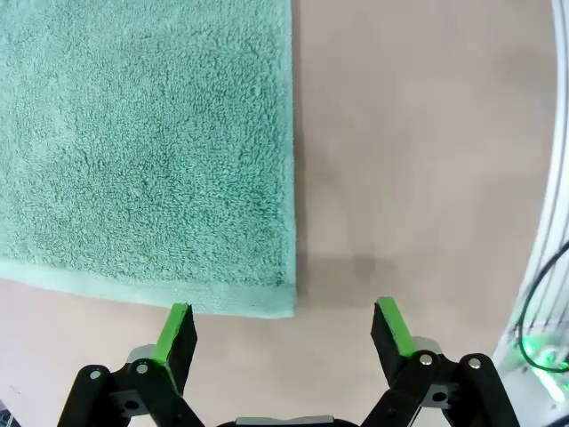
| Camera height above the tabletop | 13.9 centimetres |
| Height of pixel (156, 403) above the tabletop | 8.9 centimetres |
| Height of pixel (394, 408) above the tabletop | 8.5 centimetres |
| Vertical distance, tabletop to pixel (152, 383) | 8.1 centimetres |
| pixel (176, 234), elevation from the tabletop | 0.0 centimetres |
